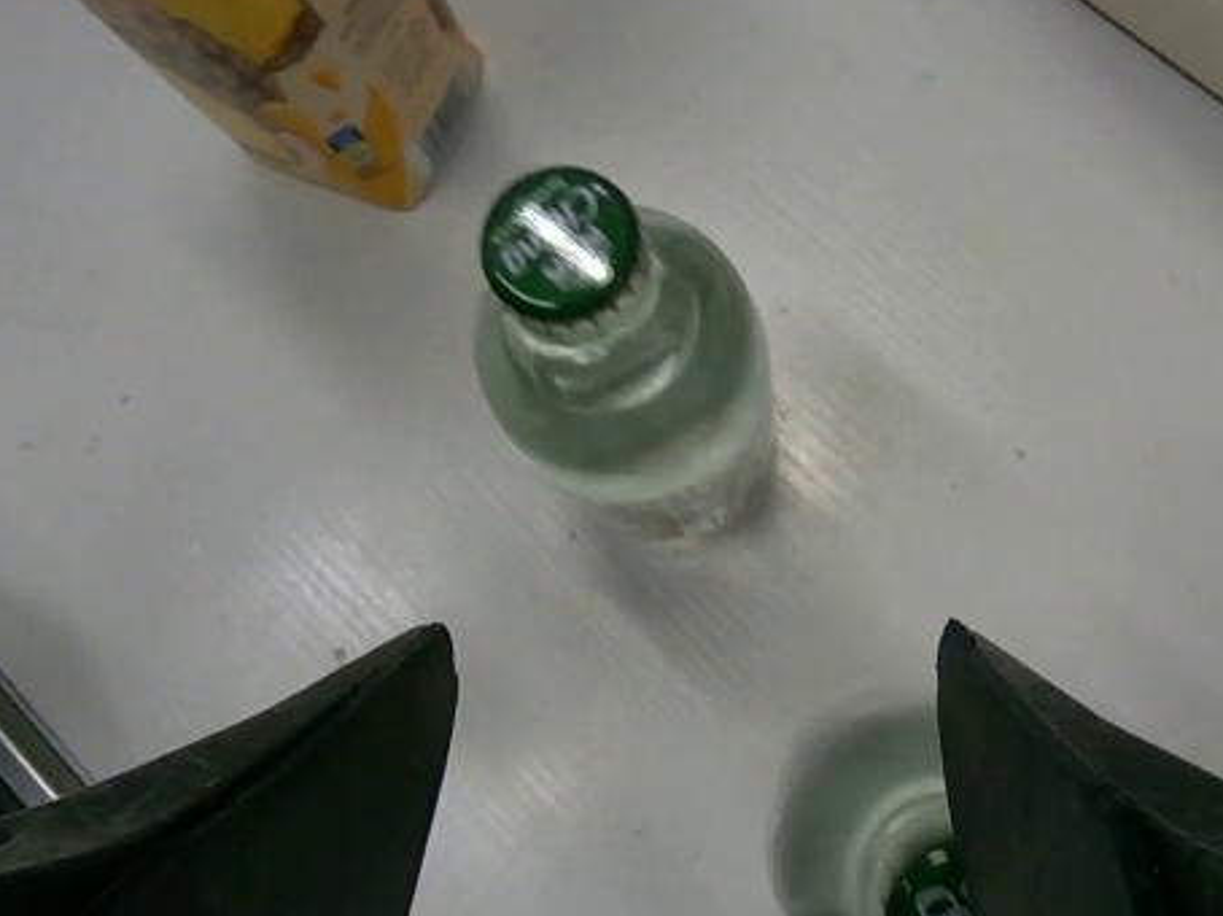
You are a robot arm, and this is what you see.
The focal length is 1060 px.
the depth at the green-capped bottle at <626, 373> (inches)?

Approximately 7.6 in.

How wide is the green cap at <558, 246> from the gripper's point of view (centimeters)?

Roughly 2.6 cm.

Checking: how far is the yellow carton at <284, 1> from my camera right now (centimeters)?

Around 25.9 cm.

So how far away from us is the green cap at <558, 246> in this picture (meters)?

0.172 m or so.

